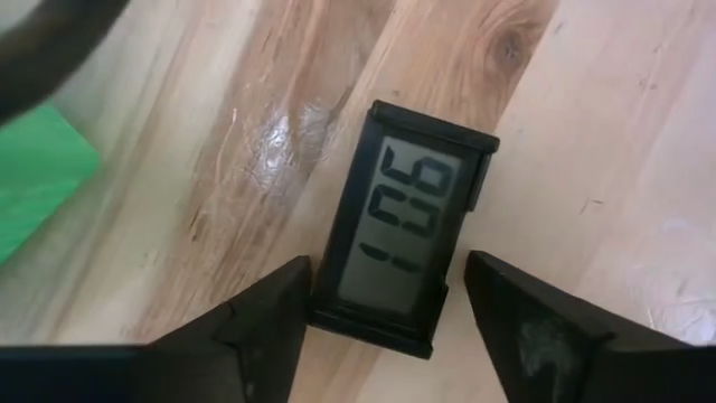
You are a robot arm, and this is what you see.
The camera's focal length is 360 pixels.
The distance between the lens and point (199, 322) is six centimetres.
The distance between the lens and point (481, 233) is eleven centimetres.
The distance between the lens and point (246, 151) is eleven centimetres.
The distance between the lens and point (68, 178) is ten centimetres.
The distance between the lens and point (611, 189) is eleven centimetres.
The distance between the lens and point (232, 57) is eleven centimetres.
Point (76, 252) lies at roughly eleven centimetres from the camera.
